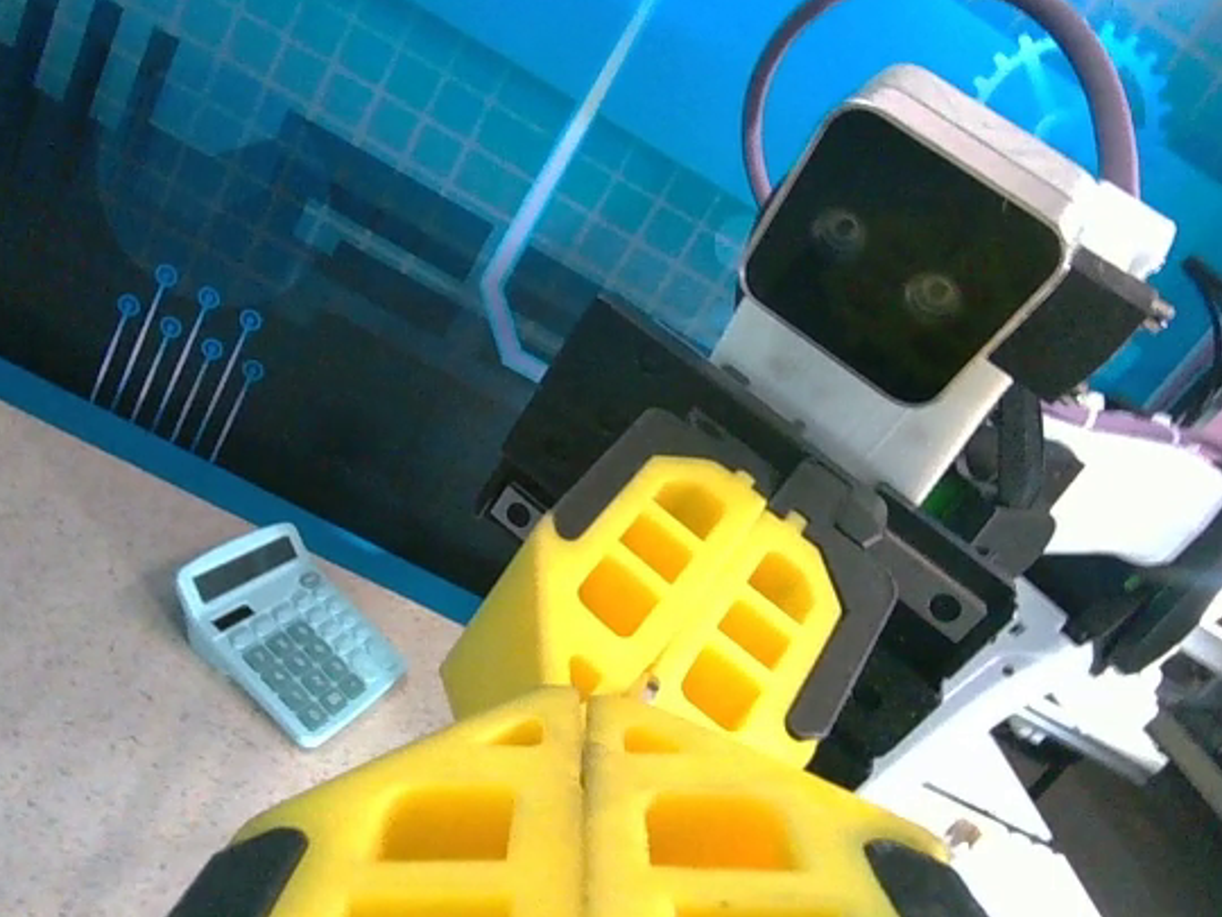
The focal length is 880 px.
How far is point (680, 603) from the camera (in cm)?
12.8
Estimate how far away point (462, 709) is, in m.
0.128
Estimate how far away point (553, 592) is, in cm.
12.2
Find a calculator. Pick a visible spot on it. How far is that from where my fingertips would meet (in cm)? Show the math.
Where the fingertips would meet: at (582, 741), depth ≈ 9.3 cm
Calculator: at (270, 623), depth ≈ 58.7 cm
Forward = object depth - fingertip depth = 58.7 - 9.3 = 49.4 cm
Right of the fingertips ≈ -20.2 cm
Down from the fingertips ≈ 10.4 cm
Total distance = √(forward² + right² + down²) = √(49.4² + (-20.2)² + 10.4²) = 54.4 cm
